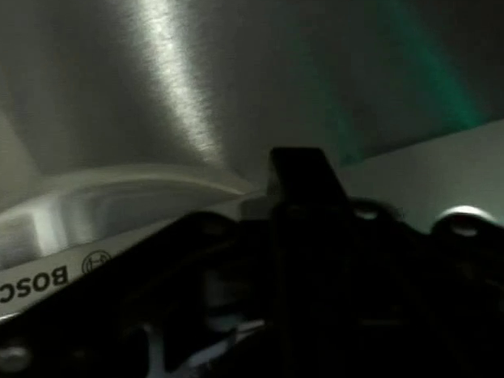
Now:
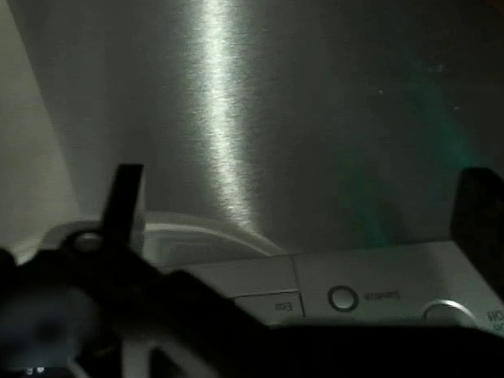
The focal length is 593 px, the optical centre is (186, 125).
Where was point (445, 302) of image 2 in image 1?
[459, 210]
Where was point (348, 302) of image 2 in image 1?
hidden
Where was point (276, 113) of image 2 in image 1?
[218, 25]
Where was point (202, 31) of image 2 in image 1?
out of view
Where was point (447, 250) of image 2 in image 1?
[447, 147]
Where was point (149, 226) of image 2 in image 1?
[91, 187]
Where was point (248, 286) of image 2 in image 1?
hidden
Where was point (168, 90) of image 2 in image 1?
[89, 22]
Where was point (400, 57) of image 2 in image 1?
out of view
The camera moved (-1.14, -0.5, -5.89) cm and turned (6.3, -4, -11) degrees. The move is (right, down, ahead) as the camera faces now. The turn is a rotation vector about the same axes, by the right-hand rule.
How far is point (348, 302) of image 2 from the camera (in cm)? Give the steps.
Same point in image 1: hidden, so can't triangulate
Depth by eye ≈ 26.1 cm
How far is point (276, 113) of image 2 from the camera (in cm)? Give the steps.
Same point in image 1: (218, 25)
Lens distortion: small
With the camera's turn undone = (218, 25) rotated by (-6.3, 4, 11) degrees = (271, 102)
Shift in y = 102 − 113 = -11 px
Pixels from centre = 102 − 125 = -23 px
Depth = (focal length × move down − pixels from centre × move ahead) / shift = (593 × (-0.5) − (-23) × (-5.89)) / (-11) = (-296.5 − 135.47) / (-11) = -431.97 / (-11) = 39.3 cm
